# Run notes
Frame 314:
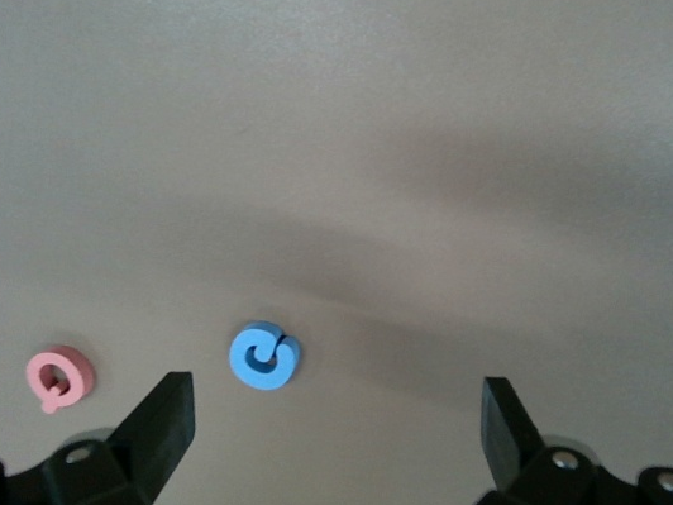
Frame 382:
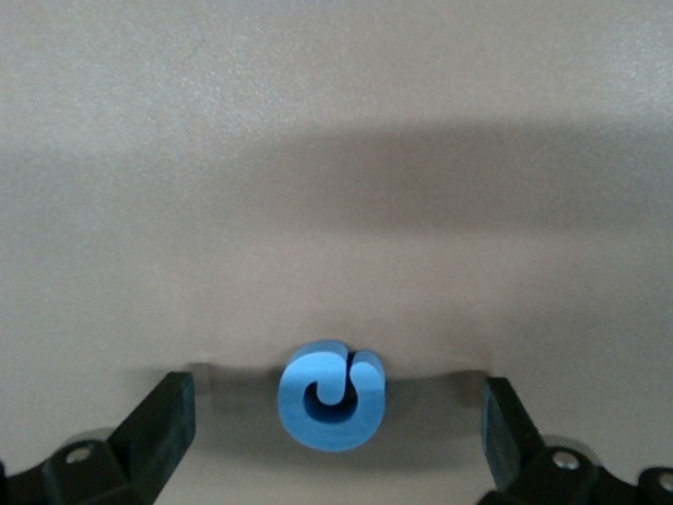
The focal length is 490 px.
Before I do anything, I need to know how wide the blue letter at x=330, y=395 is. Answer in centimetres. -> 3.1 centimetres
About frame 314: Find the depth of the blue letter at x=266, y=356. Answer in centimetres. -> 23.0 centimetres
